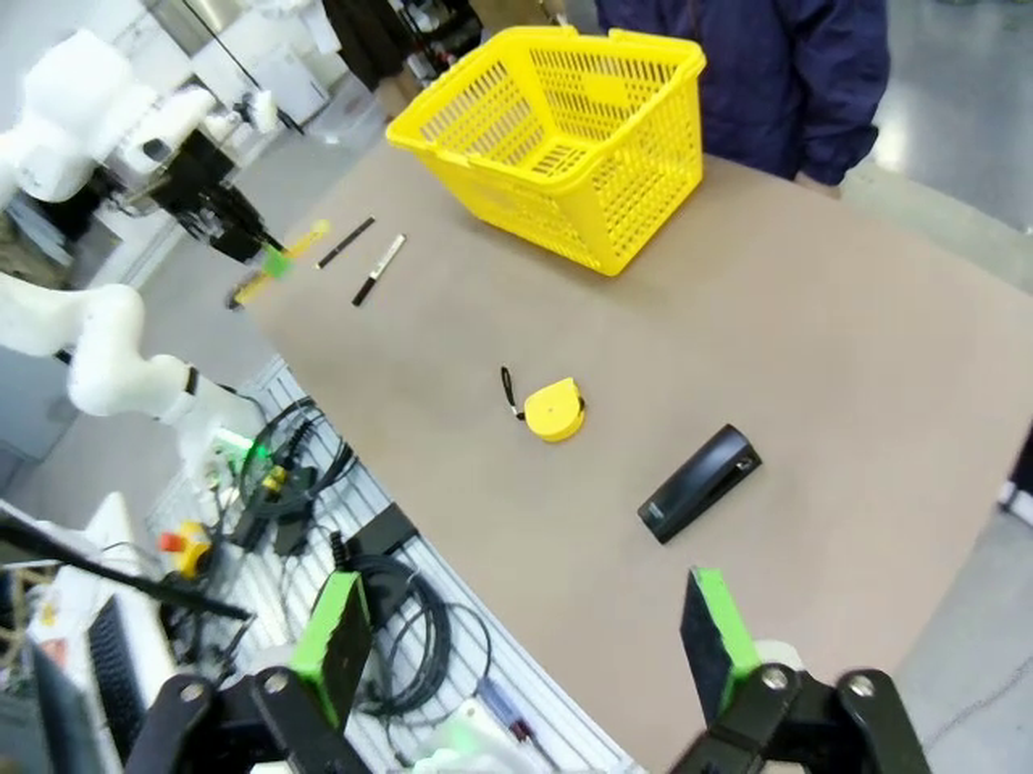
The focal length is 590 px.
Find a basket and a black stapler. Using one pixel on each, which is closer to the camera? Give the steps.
Basket: pixel (560, 133), depth ≈ 82.9 cm
Black stapler: pixel (727, 458), depth ≈ 46.5 cm
Compare the depths: 46.5 < 82.9
Answer: black stapler
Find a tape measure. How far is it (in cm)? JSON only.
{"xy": [554, 411], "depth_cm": 59.3}
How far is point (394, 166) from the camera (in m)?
1.03
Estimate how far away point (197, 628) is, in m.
0.86
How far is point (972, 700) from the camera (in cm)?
87.3
